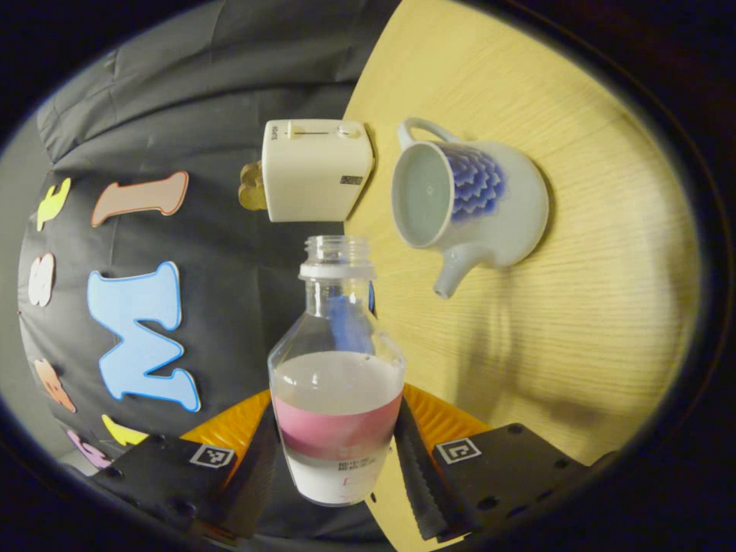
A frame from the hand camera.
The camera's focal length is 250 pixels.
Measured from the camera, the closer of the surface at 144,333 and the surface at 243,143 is the surface at 144,333.
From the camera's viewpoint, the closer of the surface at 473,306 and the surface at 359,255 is the surface at 359,255.
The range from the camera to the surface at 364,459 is 0.09 m.
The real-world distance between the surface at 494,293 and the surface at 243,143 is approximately 0.66 m.
